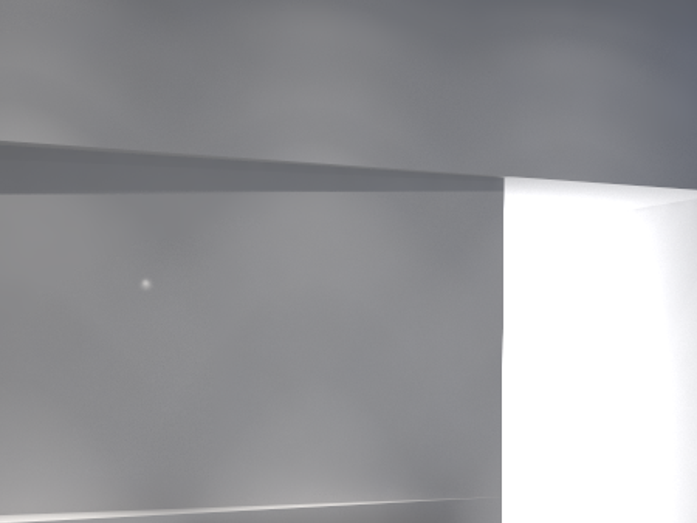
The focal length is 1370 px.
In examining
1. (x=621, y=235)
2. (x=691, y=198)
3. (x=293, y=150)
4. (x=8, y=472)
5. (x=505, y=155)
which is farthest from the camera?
(x=621, y=235)

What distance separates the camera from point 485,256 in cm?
471

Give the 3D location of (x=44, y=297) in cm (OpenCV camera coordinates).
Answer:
(-91, 11, 413)

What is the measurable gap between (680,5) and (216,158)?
6.16ft

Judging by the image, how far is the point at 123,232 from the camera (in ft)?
13.9

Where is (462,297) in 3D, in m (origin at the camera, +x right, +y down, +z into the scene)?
(0.39, 0.13, 4.67)

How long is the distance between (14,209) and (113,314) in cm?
43

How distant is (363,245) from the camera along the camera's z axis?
454 cm

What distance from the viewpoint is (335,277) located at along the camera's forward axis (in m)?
4.50

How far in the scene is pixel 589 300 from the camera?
599 cm

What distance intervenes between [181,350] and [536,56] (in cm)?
162

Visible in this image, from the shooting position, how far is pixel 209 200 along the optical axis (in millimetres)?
4349

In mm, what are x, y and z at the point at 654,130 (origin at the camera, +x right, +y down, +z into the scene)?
(1103, -469, 4995)

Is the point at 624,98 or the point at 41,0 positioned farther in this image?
the point at 624,98

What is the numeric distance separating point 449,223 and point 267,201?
66 cm

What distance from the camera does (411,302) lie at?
4.60m

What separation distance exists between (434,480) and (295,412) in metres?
0.55

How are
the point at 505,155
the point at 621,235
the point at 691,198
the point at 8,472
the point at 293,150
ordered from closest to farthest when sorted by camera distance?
the point at 8,472
the point at 293,150
the point at 505,155
the point at 691,198
the point at 621,235

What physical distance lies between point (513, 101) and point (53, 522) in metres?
2.10

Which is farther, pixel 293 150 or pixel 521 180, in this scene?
pixel 521 180

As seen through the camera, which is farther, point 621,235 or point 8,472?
point 621,235

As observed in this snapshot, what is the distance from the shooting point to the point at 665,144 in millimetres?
5009

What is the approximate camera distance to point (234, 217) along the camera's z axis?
4378 millimetres
